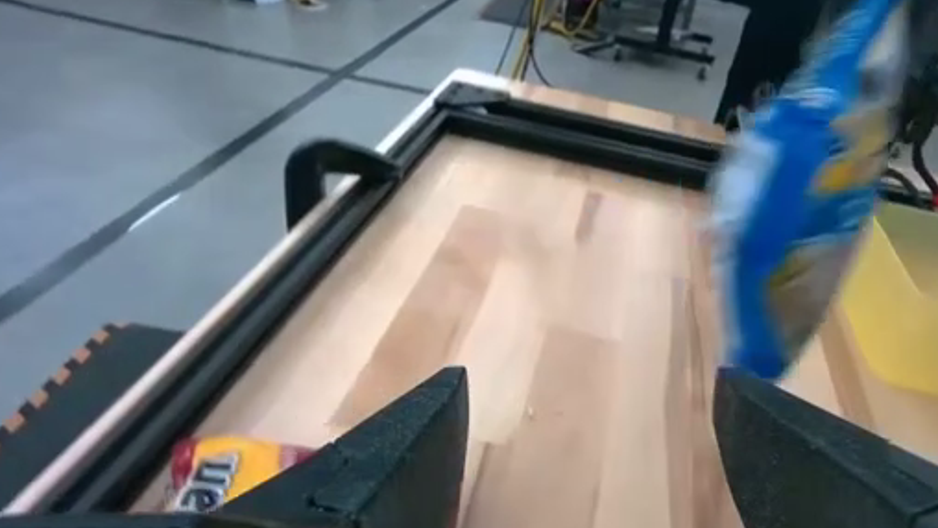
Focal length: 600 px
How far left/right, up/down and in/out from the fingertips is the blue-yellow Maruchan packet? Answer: To get to the blue-yellow Maruchan packet: 71mm right, 30mm up and 88mm forward.
